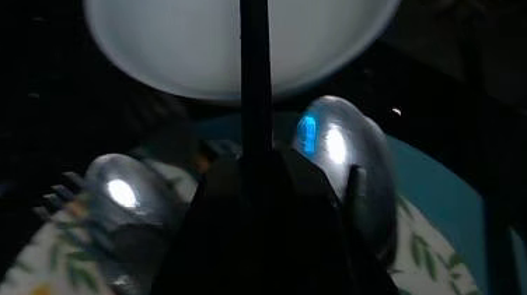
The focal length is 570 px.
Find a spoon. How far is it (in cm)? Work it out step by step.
Pixel: (330, 123)
Opposite edges: (311, 104), (396, 216)
Apparent size = √((396 - 311)² + (216 - 104)²) = 141 px
Real size ≈ 5.3 cm
Distance from the camera = focal length × real size / apparent size = 570 × 5.3 / 141 = 21.4 cm
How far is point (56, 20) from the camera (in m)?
0.356
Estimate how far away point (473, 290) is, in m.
0.204
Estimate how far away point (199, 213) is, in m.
0.083
